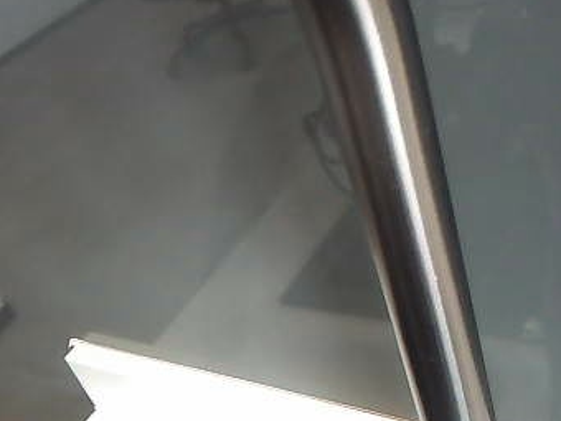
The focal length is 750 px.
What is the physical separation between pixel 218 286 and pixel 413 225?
21.5cm

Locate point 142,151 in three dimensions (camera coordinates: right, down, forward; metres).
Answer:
(-0.063, -0.027, 0.349)

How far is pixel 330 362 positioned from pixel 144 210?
122 mm

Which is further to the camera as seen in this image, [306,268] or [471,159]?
[306,268]

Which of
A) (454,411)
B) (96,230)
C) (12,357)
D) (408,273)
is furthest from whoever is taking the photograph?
(12,357)

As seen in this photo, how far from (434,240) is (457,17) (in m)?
0.078

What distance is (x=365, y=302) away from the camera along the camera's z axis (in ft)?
1.100

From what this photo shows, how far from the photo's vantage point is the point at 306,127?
0.289m

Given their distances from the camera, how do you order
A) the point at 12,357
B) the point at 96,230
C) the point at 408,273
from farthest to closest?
1. the point at 12,357
2. the point at 96,230
3. the point at 408,273

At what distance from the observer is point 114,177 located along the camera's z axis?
372mm

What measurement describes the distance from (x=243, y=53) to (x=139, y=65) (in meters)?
0.054

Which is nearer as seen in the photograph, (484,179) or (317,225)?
(484,179)

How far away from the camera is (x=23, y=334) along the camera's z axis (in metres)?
0.543

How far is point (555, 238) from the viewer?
26.2 cm

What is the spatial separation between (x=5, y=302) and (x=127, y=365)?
0.104m

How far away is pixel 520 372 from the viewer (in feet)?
1.026

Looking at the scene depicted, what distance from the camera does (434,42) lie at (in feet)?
0.787

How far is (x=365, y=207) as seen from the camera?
18.4cm

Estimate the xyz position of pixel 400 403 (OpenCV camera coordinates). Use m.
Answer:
(0.060, 0.097, 0.371)

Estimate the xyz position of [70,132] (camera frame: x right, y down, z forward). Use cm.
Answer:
(-10.1, -3.7, 36.9)

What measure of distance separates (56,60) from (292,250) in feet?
0.437

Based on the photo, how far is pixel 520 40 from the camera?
0.226 m

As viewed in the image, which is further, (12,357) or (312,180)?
(12,357)
